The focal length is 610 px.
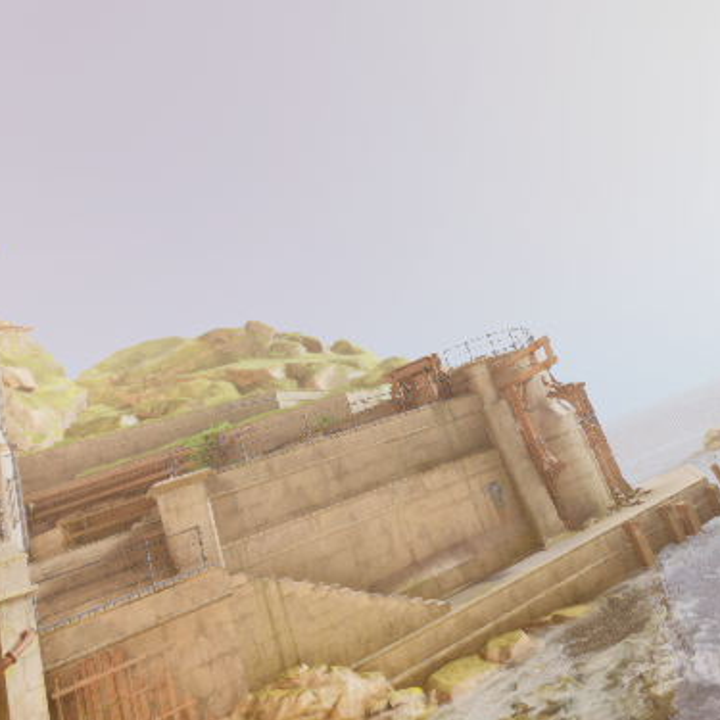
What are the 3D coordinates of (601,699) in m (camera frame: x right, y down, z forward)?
(5.27, 7.17, 13.57)

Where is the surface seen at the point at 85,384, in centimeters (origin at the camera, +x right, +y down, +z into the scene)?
(-1601, 115, 4057)

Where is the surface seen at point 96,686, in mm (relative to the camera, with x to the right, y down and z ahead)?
(-5220, 6599, 14837)

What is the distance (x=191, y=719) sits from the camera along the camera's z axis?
15137 mm

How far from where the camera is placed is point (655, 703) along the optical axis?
11.7 meters

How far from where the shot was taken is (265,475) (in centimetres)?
2018

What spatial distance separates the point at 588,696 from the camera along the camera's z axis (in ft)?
45.5

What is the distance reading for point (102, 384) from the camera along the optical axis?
40.6 m

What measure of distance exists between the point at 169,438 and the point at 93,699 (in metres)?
14.9

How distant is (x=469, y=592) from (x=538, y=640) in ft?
8.61

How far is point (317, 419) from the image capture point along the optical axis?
28237mm

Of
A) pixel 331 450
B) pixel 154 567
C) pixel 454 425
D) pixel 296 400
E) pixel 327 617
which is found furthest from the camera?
pixel 296 400

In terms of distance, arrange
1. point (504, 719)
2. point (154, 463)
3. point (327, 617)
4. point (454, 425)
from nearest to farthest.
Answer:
1. point (504, 719)
2. point (327, 617)
3. point (454, 425)
4. point (154, 463)

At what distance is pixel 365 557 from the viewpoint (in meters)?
20.2

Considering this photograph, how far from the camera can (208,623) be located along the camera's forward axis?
15822 mm

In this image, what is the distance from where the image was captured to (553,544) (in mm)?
21398

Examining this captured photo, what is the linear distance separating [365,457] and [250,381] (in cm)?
1810

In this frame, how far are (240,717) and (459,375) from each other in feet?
44.0

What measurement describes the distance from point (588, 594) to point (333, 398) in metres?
13.6

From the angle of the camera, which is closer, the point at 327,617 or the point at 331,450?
the point at 327,617

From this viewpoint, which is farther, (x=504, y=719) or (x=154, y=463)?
(x=154, y=463)

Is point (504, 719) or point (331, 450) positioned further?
point (331, 450)

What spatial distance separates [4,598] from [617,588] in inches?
634
